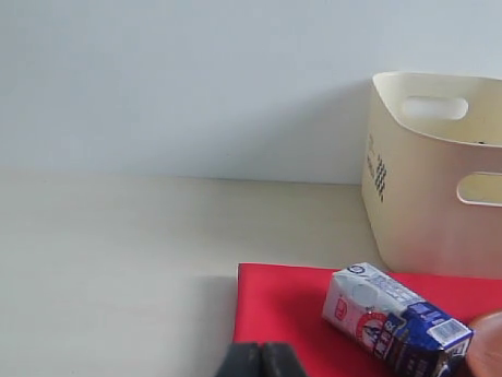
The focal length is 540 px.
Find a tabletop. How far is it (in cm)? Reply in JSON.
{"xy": [56, 329], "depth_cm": 43.6}
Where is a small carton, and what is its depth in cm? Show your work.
Position in the image: (395, 329)
Endpoints: (331, 281), (454, 368)
Size in pixels = √((454 − 331)² + (368 − 281)²) = 151 px
True size ≈ 10.6 cm
Depth = focal length × true size ÷ size in pixels = 540 × 10.6 ÷ 151 = 37.9 cm
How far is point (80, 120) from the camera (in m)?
0.661
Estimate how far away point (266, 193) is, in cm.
67.8
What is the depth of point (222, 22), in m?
0.599
